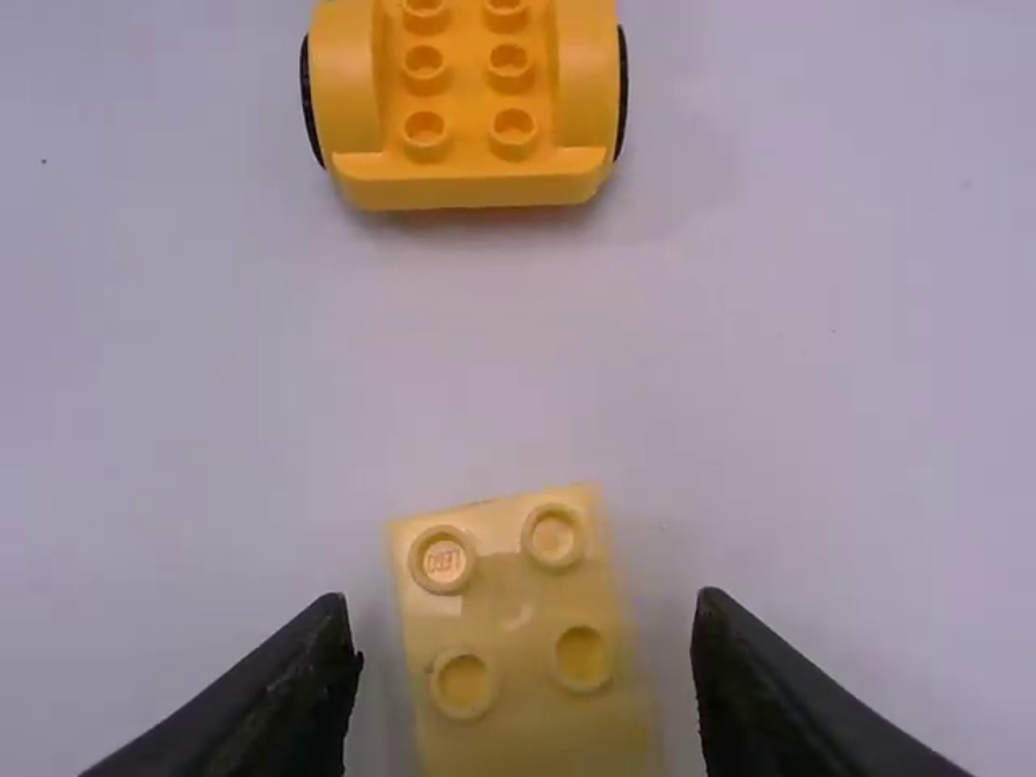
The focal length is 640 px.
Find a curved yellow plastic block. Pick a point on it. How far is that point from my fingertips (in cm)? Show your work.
Where the fingertips would meet: at (524, 628), depth: about 9.5 cm
Curved yellow plastic block: at (526, 688), depth: about 8.9 cm
Forward = object depth - fingertip depth = 8.9 - 9.5 = -0.6 cm
Right of the fingertips: about 0.0 cm
Down from the fingertips: about 0.6 cm
Distance = sqrt(forward^2 + right^2 + down^2) = sqrt((-0.6)^2 + 0.0^2 + 0.6^2) = 0.8 cm
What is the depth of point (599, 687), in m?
0.088
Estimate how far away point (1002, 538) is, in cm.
11.7
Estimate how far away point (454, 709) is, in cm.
8.6
